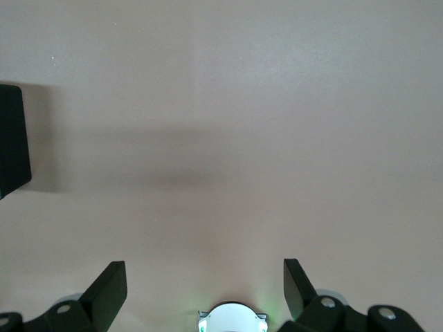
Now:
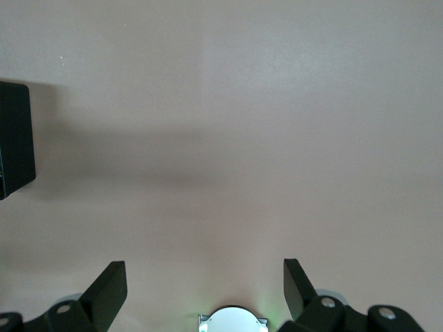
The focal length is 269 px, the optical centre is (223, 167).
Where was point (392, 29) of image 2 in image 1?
[383, 20]
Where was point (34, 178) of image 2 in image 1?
[30, 179]
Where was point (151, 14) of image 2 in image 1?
[141, 12]
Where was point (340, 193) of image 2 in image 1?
[336, 187]
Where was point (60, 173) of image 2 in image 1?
[56, 173]
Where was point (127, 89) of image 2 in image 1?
[120, 88]
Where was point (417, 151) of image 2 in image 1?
[411, 143]
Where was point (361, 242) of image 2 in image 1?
[358, 236]
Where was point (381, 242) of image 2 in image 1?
[378, 235]
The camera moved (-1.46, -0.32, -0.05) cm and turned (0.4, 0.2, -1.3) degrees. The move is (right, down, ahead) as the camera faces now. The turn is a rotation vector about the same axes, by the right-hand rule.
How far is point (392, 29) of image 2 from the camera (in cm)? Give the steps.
Same point in image 1: (383, 20)
Lens distortion: small
With the camera's turn undone = (383, 20) rotated by (-0.4, -0.2, 1.3) degrees = (384, 26)
Shift in x = 384 - 392 = -8 px, too small to triangulate
Depth ≈ 52.5 cm
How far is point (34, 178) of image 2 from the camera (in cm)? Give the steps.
Same point in image 1: (30, 179)
Lens distortion: small
With the camera's turn undone = (30, 179) rotated by (-0.4, -0.2, 1.3) degrees = (28, 177)
Shift in x = 28 - 34 = -6 px, too small to triangulate
Depth ≈ 62.5 cm
